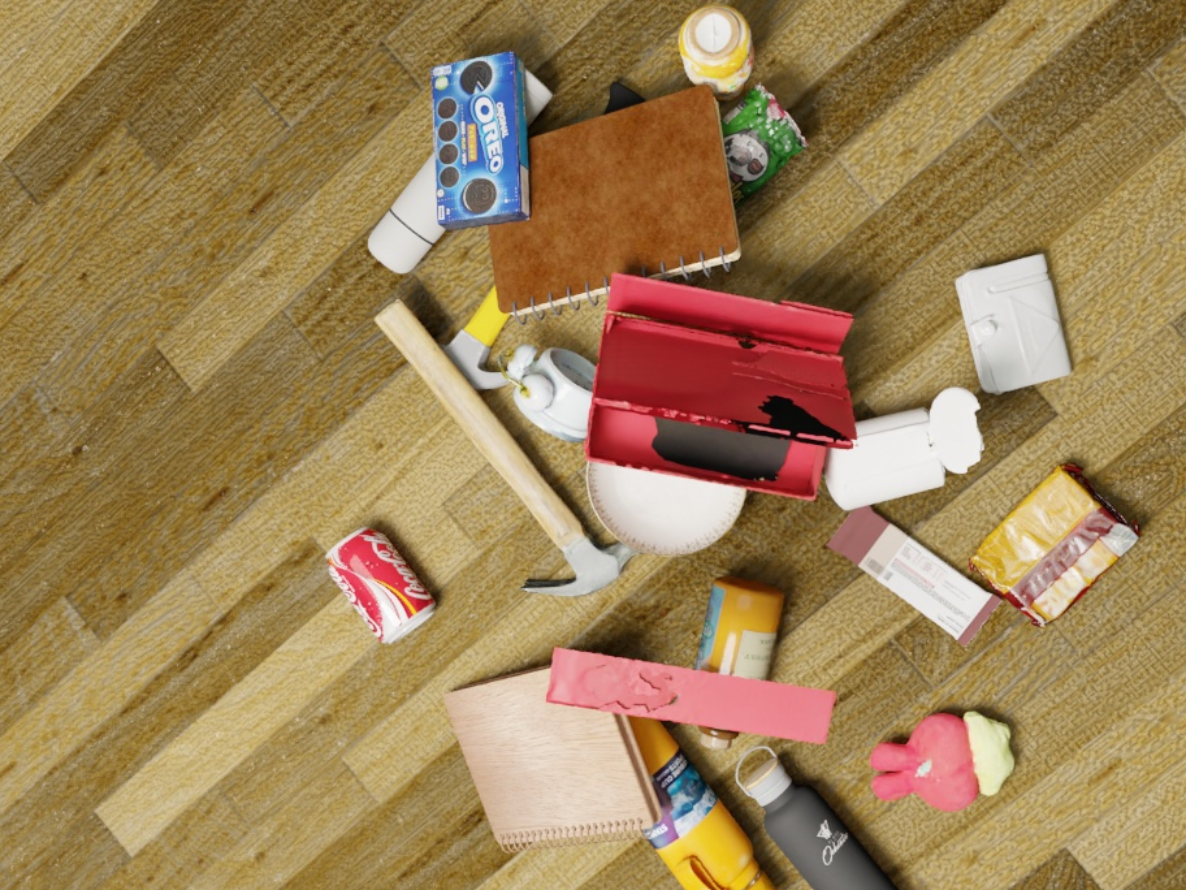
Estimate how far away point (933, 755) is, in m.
1.073
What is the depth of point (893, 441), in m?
0.997
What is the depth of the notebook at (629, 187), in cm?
105.4
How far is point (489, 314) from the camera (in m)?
1.115
